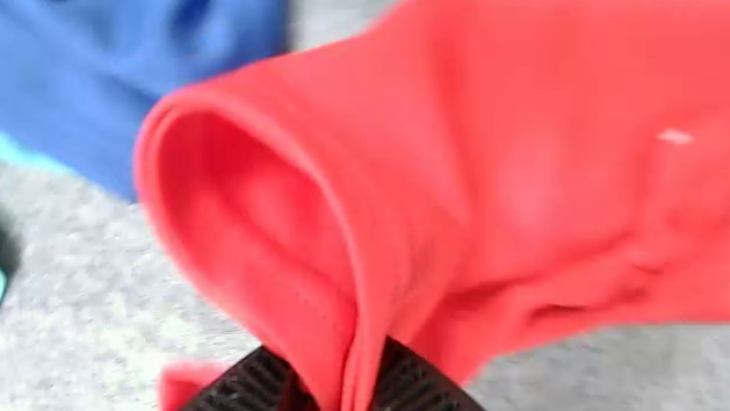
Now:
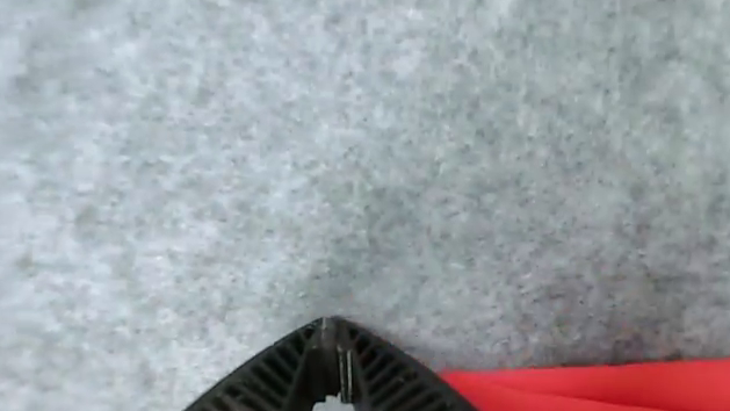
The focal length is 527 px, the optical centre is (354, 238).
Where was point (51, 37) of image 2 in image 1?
out of view
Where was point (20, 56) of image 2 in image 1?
out of view
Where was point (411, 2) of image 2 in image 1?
out of view
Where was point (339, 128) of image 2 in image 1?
out of view
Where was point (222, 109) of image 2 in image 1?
out of view
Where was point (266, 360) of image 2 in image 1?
on the gripper
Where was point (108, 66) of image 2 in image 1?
out of view
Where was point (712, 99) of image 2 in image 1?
out of view
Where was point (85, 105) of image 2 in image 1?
out of view
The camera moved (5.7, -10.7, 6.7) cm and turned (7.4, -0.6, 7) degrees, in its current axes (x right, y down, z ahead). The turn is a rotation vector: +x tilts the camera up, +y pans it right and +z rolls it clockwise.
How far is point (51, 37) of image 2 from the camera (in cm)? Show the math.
In image 1: out of view, so can't triangulate
Depth ≈ 10.7 cm
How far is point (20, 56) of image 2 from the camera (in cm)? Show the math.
In image 1: out of view, so can't triangulate
Depth ≈ 10.7 cm
